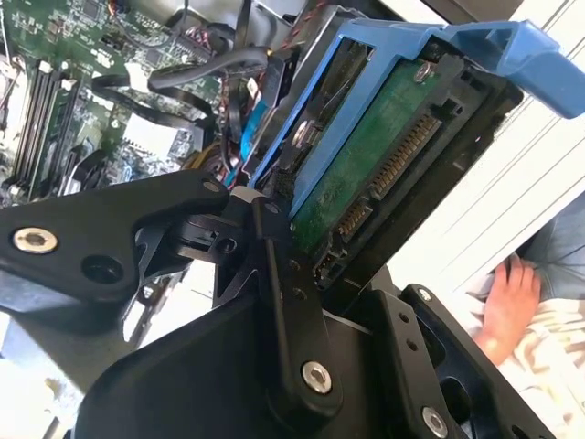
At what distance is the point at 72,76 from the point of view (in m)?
0.33

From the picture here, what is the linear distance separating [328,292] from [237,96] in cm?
17.6

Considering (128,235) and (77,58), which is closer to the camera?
(128,235)

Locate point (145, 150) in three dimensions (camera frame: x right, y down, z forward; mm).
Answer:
(-149, -69, 367)

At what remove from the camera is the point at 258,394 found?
0.06m

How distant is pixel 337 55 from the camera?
151mm

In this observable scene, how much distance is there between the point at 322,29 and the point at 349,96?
9.7 centimetres

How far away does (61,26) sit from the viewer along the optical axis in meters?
0.31

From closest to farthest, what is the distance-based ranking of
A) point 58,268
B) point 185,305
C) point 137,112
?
1. point 58,268
2. point 137,112
3. point 185,305

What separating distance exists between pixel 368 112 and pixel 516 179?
0.38 meters

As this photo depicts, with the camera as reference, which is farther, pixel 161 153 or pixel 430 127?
pixel 161 153

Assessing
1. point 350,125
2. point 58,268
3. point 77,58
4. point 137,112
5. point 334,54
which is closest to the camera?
point 58,268

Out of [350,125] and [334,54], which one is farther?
[334,54]

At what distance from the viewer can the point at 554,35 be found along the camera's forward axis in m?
0.33

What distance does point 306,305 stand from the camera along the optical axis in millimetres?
80

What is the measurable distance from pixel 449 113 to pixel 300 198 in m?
0.06

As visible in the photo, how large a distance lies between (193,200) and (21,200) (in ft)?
1.28

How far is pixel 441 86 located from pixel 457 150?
0.01 m

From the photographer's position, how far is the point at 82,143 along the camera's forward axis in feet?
1.19

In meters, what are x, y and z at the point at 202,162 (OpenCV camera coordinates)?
(-0.075, -0.047, 0.303)

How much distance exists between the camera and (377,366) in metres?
0.08

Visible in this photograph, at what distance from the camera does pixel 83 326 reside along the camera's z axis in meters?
0.06

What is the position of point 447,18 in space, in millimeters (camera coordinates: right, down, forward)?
(77, -99, 177)
